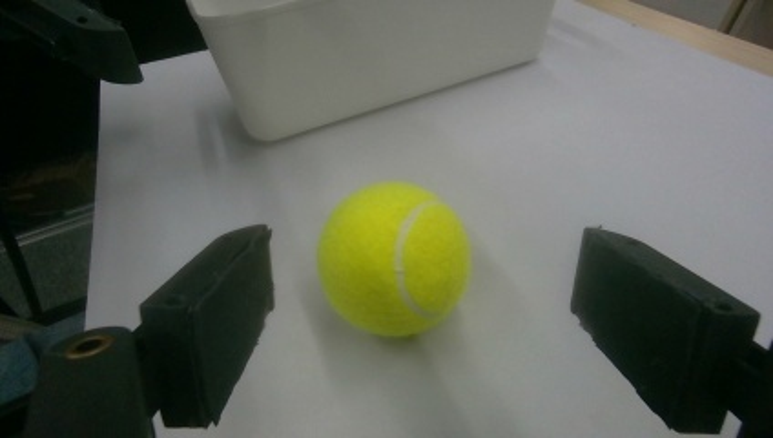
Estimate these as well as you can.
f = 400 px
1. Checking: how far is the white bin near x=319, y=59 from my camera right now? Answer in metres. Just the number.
0.263
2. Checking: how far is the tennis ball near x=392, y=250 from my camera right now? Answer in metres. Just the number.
0.144
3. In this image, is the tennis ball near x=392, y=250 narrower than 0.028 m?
no
